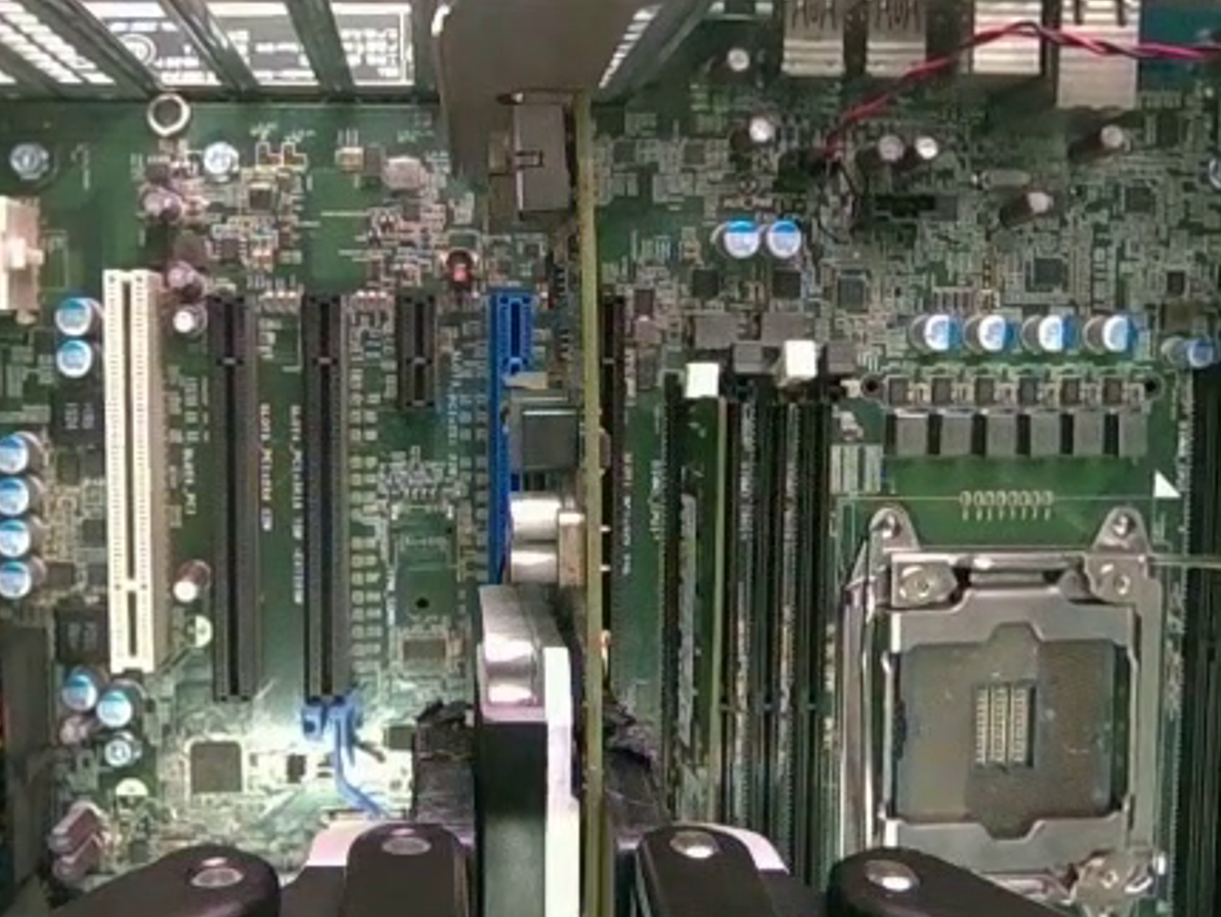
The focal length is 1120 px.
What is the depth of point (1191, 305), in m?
0.26
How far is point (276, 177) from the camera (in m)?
0.25
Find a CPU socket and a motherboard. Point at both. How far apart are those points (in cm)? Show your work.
CPU socket: at (1003, 671), depth ≈ 25.8 cm
Motherboard: at (927, 359), depth ≈ 25.5 cm
Offset across the image ≈ 7.5 cm
Depth offset = 25.8 - 25.5 = 0.3 cm
Distance = sqrt(offset across the image^2 + depth offset^2) = sqrt(7.5^2 + 0.3^2) = 7.5 cm
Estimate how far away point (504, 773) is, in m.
0.13
